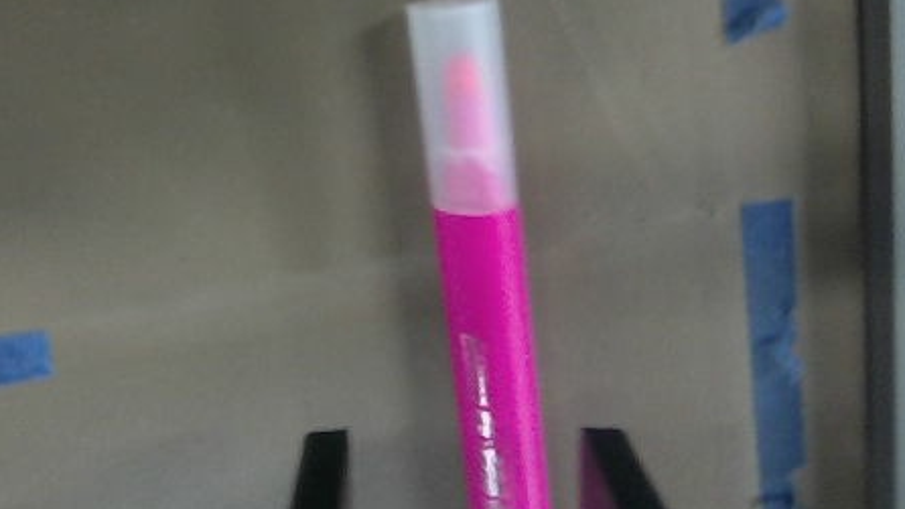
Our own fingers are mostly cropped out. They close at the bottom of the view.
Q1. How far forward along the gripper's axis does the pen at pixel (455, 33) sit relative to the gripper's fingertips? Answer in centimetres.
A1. Close to 1.0cm.

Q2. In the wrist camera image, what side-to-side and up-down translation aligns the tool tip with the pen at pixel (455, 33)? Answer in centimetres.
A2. 0.1cm to the left and 7.6cm up in the gripper's frame.

